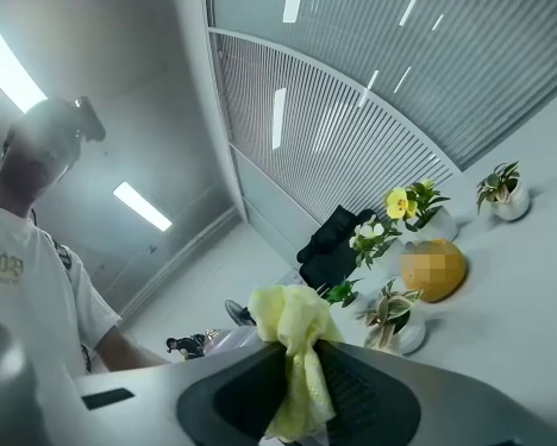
**Give a pixel on the crumpled yellow cloth, and its distance along the optical axis in cm.**
(296,353), 8.6 cm

**From this vantage point, how far off is the surface at (270,359) in cm? Just the number.**
7.7

**Is the surface at (393,118) nearer to the camera than the surface at (191,307), or the other way round?**
surface at (393,118)

